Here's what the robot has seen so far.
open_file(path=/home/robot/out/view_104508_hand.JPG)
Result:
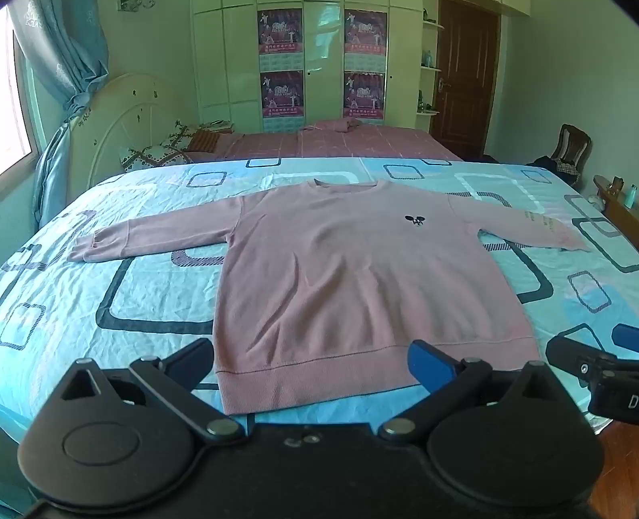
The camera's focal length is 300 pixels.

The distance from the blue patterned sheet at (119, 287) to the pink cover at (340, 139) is 1.71 m.
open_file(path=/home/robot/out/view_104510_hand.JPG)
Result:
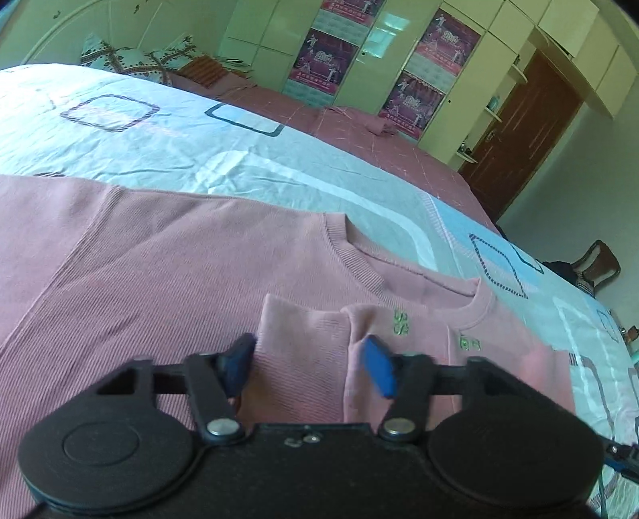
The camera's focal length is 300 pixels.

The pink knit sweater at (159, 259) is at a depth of 0.16 m.
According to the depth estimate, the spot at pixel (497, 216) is 3.08 m from the camera.
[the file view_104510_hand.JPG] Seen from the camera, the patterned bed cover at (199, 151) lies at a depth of 0.27 m.
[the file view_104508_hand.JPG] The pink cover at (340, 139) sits 1.84 m from the camera.
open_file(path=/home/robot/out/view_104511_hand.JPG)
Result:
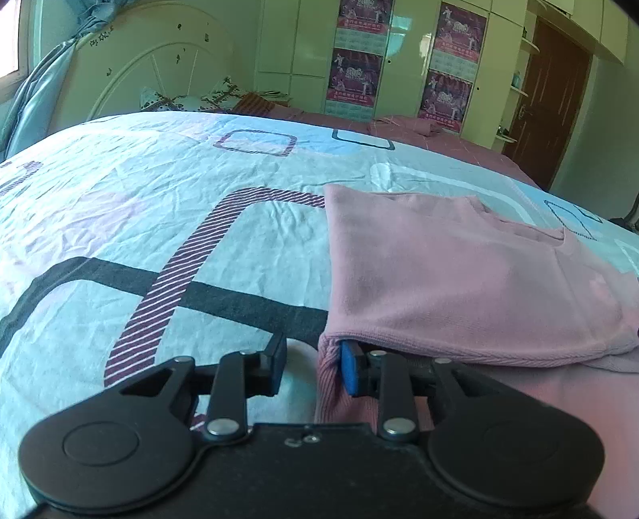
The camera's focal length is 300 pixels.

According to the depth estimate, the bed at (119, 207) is 0.23 m from the camera.
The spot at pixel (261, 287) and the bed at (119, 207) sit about 0.17 m from each other.
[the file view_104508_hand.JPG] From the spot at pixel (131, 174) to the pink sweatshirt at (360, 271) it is 0.84 m.
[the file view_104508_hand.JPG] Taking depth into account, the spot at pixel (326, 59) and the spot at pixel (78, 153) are 2.19 m apart.
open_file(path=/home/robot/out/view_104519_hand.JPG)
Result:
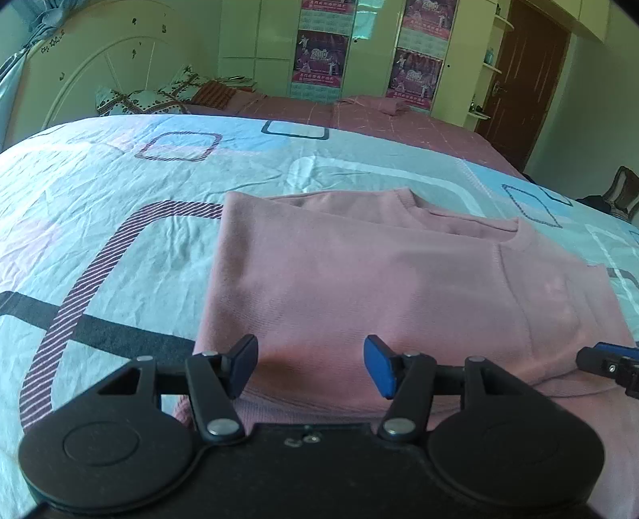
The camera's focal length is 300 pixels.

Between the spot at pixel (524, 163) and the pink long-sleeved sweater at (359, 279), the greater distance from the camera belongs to the spot at pixel (524, 163).
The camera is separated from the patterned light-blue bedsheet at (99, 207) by 0.24 m.
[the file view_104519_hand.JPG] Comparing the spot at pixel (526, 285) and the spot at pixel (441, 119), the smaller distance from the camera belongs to the spot at pixel (526, 285).
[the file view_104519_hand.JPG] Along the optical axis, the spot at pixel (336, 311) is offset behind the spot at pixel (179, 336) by 0.03 m.
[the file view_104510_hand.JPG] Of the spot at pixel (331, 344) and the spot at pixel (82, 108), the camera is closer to the spot at pixel (331, 344).
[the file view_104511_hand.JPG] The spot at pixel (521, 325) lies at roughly 0.17 m from the camera.
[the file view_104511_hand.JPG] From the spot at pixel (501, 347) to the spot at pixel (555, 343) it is 0.06 m.
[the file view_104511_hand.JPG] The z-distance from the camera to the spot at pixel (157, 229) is 0.22 m.
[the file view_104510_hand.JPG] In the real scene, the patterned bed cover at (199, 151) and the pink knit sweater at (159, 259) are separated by 0.16 m, point to point.
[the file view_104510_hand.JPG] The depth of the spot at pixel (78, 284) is 0.12 m.
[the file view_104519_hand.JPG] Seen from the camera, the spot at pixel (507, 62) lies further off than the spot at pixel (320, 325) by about 1.86 m.
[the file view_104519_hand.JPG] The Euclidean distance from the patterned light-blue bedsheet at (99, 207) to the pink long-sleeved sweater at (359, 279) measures 0.27 m.
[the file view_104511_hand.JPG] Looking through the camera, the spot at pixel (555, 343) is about 0.16 m away.
